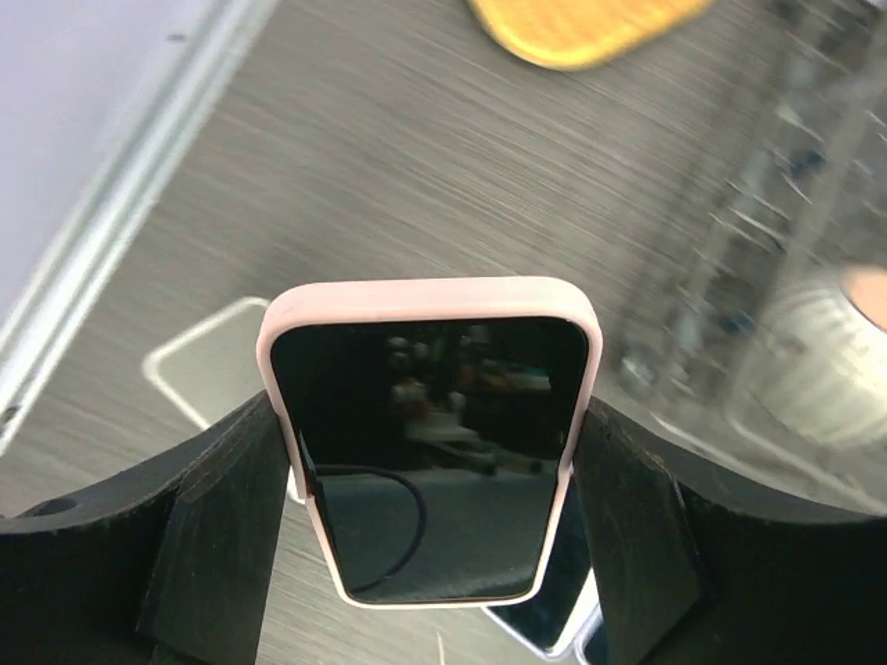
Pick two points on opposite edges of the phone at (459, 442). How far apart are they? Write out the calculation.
Actual span ≈ 6.9 cm
Edge pixels: (288, 447), (575, 439)
Span in the image = sqrt((575 - 288)^2 + (447 - 439)^2) = 287 px
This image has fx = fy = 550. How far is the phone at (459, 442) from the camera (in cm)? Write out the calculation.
Distance = focal length * actual span / span in the image = 550 * 6.9 / 287 = 13.2 cm
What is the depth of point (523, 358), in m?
0.115
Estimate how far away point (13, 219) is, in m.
0.362
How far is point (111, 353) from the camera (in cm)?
36.1
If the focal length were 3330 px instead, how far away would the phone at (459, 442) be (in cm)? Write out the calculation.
Distance = focal length * actual span / span in the image = 3330 * 6.9 / 287 = 80.1 cm
